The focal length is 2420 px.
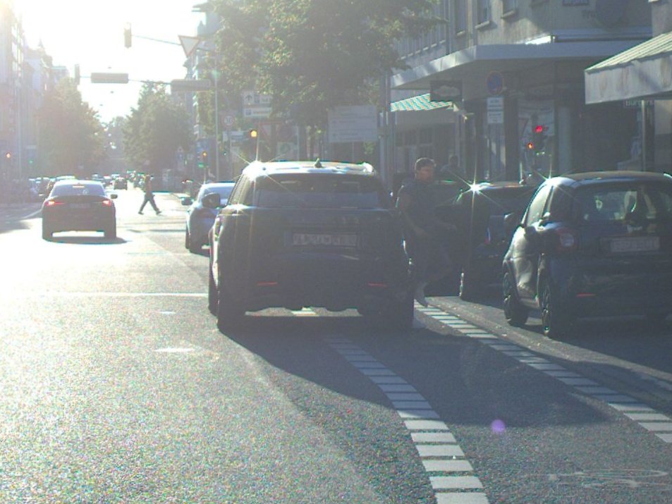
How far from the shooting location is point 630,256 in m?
22.8

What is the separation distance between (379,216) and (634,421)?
7.51 meters

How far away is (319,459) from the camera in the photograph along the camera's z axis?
519 inches

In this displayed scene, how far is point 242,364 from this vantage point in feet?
64.2

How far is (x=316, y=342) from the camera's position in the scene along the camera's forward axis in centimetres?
2236

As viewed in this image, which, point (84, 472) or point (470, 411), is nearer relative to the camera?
point (84, 472)

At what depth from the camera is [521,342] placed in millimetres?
22636

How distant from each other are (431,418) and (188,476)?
3.51 meters

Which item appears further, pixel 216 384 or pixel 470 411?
pixel 216 384

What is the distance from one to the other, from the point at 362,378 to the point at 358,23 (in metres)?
31.6

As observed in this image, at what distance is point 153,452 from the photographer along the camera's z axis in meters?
13.5

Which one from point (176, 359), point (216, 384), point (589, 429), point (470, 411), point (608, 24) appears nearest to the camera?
point (589, 429)

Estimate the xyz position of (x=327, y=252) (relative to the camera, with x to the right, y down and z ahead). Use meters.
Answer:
(-0.08, 0.01, 22.95)

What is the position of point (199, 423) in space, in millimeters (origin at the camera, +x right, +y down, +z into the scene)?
(-855, 1065, 15149)

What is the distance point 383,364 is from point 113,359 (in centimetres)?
225

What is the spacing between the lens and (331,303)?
23.3m

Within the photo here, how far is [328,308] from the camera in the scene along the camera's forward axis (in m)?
23.8

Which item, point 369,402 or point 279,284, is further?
point 279,284

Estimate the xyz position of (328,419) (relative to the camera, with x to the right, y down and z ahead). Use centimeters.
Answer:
(-5, 106, 1541)

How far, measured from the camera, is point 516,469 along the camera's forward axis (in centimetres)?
1291

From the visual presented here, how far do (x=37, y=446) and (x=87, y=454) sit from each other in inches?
20.3

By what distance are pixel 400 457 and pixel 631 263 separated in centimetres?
982

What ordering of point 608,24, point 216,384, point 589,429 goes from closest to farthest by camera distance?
1. point 589,429
2. point 216,384
3. point 608,24
